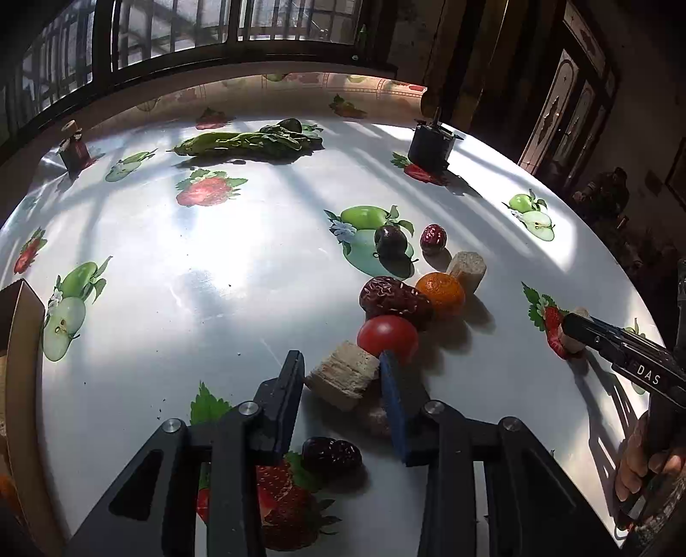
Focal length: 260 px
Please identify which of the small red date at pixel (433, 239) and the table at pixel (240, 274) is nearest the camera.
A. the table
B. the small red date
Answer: A.
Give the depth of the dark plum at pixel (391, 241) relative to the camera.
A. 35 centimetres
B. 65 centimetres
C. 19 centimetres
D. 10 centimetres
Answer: C.
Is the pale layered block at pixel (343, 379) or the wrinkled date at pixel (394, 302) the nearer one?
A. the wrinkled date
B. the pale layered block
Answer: B.
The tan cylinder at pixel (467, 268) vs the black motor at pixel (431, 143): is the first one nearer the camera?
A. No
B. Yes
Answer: B.
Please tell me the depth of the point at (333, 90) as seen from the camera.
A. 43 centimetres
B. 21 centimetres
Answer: A.
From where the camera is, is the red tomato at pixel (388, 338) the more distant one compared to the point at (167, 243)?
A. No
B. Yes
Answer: A.
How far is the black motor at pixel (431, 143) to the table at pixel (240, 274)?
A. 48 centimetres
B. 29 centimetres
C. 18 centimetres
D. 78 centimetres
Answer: B.
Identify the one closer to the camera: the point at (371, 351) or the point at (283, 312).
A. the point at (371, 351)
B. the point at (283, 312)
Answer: A.
